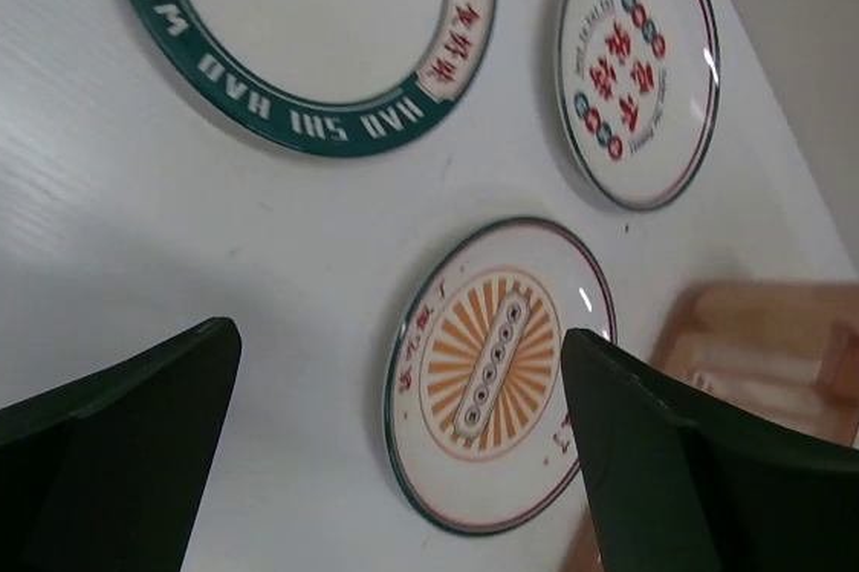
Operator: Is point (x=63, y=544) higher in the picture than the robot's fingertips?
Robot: No.
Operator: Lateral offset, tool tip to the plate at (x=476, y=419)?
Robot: Right: 4.0 cm.
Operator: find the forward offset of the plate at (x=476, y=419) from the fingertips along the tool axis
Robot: About 8.5 cm.
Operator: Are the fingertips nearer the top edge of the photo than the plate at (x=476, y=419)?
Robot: Yes.
